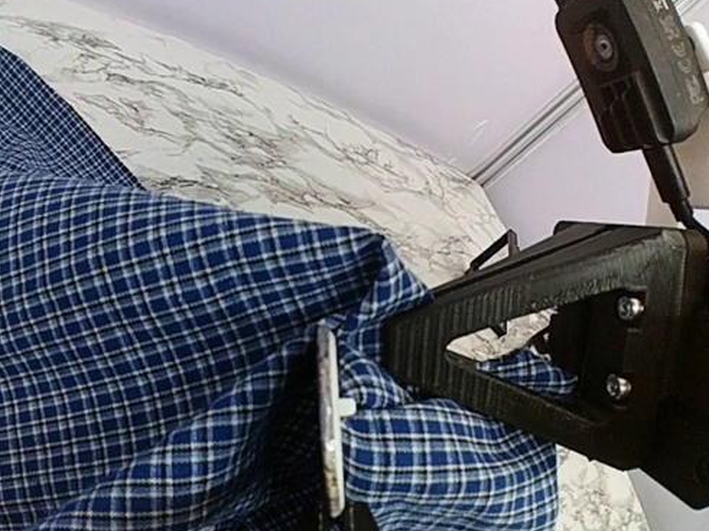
What depth would a depth sensor at the camera report for the spot at pixel <318, 175>, in centimetres? Number only. Answer: 48.8
distance camera the spot at pixel <487, 77>
Report lengths in centimetres. Number only. Answer: 71.4
Do you think the spot at pixel <122, 15> or the spot at pixel <64, 329> is closer to the camera? Answer: spot at pixel <64, 329>
what is distance of the spot at pixel <522, 101> to the camera
Report lengths in centimetres. Number only. Answer: 78.8
